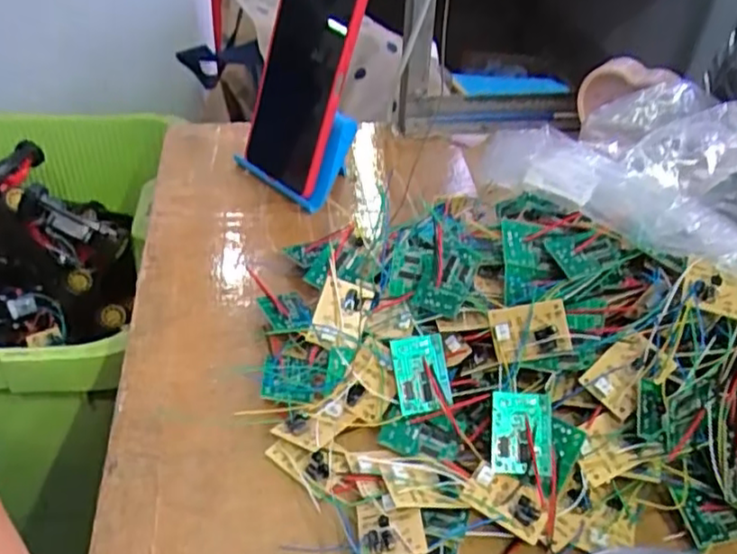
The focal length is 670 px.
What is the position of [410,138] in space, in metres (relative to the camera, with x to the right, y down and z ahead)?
(0.039, -0.129, 0.628)

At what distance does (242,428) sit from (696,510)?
234 millimetres

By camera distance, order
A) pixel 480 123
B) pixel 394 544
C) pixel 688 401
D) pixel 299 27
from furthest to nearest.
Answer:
pixel 480 123 > pixel 299 27 > pixel 688 401 > pixel 394 544

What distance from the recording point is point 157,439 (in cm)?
35.8

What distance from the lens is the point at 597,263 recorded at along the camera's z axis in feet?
1.266

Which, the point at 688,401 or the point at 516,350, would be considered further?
the point at 516,350

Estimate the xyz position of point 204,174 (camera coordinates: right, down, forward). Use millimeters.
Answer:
(-139, -87, 573)

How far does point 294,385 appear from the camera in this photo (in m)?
0.376

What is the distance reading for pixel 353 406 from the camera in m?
0.369

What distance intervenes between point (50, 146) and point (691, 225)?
0.711m

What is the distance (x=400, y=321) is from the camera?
401 mm

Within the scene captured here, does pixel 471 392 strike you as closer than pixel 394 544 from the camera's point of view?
No

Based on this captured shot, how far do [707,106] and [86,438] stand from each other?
20.58 inches

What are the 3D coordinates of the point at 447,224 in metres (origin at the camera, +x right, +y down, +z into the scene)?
(0.053, -0.035, 0.454)

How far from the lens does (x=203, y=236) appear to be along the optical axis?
0.507m

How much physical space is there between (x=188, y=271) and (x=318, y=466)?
19.1cm

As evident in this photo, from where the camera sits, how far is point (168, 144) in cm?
59.6

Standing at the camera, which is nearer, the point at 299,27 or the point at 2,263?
the point at 299,27

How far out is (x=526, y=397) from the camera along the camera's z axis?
0.345 m

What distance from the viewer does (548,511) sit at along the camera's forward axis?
32.5 cm

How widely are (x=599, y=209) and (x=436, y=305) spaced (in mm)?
112

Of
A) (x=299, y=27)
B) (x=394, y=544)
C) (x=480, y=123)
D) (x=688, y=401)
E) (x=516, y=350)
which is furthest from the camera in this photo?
(x=480, y=123)
